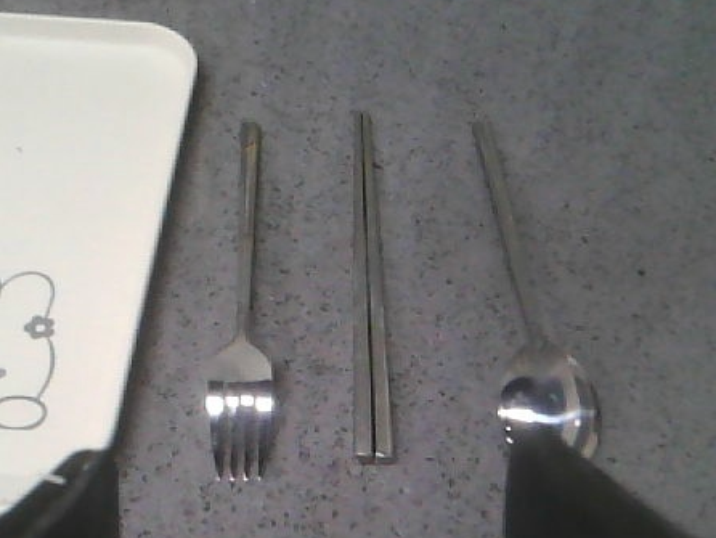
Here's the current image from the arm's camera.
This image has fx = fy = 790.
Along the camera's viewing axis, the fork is 29.9 centimeters out.
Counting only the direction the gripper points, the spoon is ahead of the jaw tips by 16.8 centimeters.
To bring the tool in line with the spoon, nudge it right.
